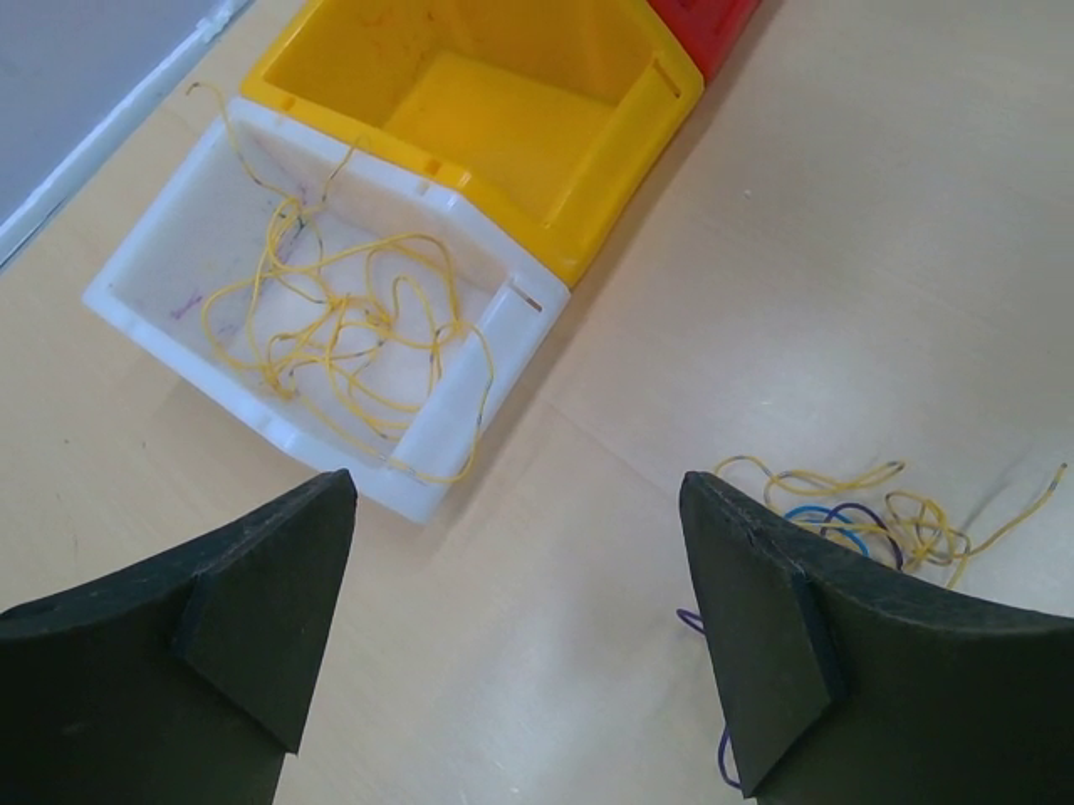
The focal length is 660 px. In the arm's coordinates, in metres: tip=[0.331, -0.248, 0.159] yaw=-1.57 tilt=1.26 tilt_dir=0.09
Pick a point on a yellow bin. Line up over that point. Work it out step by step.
Yellow bin: pixel (539, 108)
Going straight down, the gripper lands at: (618, 564)
Error right in the picture ≈ -0.029 m
Error up in the picture ≈ 0.243 m
Picture right, in the arm's axes = (cos(yaw), sin(yaw)) = (cos(-1.57), sin(-1.57)) = (0.001, -1.000)
Picture up, in the arm's axes = (-sin(yaw), cos(yaw)) = (1.000, 0.001)
Move = error right · picture right + error up · picture up = -0.029 · (0.001, -1.000) + 0.243 · (1.000, 0.001) = (0.243, 0.029) m
New position = tip + move = (0.331, -0.248) + (0.243, 0.029) = (0.574, -0.219) m
Length of the move = √(0.243² + 0.029²) = 0.245 m
Lined up before the move (within 0.02 m)? 0.245 ≥ 0.02, so no
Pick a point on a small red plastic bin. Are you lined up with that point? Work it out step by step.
Small red plastic bin: pixel (707, 25)
Going straight down, the gripper lands at: (618, 564)
Error right in the picture ≈ 0.061 m
Error up in the picture ≈ 0.232 m
Picture right, in the arm's axes = (cos(yaw), sin(yaw)) = (cos(-1.57), sin(-1.57)) = (0.001, -1.000)
Picture up, in the arm's axes = (-sin(yaw), cos(yaw)) = (1.000, 0.001)
Move = error right · picture right + error up · picture up = 0.061 · (0.001, -1.000) + 0.232 · (1.000, 0.001) = (0.232, -0.061) m
New position = tip + move = (0.331, -0.248) + (0.232, -0.061) = (0.563, -0.309) m
Length of the move = √(0.232² + (-0.061)²) = 0.240 m
Lined up (within 0.02 m)? 0.240 ≥ 0.02, so no
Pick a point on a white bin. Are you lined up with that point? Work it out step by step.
White bin: pixel (195, 244)
Going straight down, the gripper lands at: (618, 564)
Error right in the picture ≈ -0.187 m
Error up in the picture ≈ 0.150 m
Picture right, in the arm's axes = (cos(yaw), sin(yaw)) = (cos(-1.57), sin(-1.57)) = (0.001, -1.000)
Picture up, in the arm's axes = (-sin(yaw), cos(yaw)) = (1.000, 0.001)
Move = error right · picture right + error up · picture up = -0.187 · (0.001, -1.000) + 0.150 · (1.000, 0.001) = (0.150, 0.187) m
New position = tip + move = (0.331, -0.248) + (0.150, 0.187) = (0.481, -0.061) m
Length of the move = √(0.150² + 0.187²) = 0.240 m
Lined up (within 0.02 m)? 0.240 ≥ 0.02, so no
